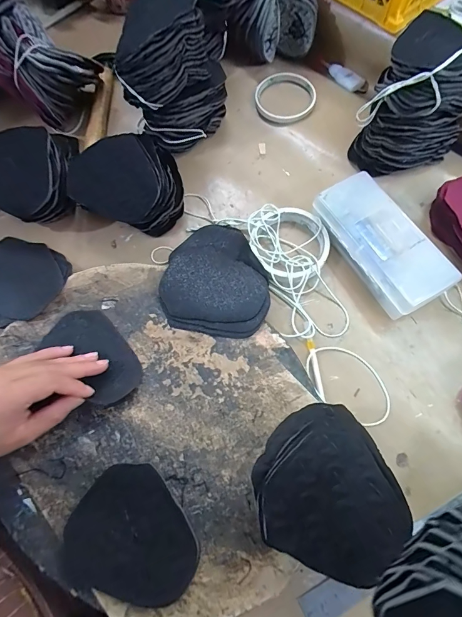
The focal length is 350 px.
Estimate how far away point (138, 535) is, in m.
0.291
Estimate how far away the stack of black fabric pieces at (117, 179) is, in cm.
41.6
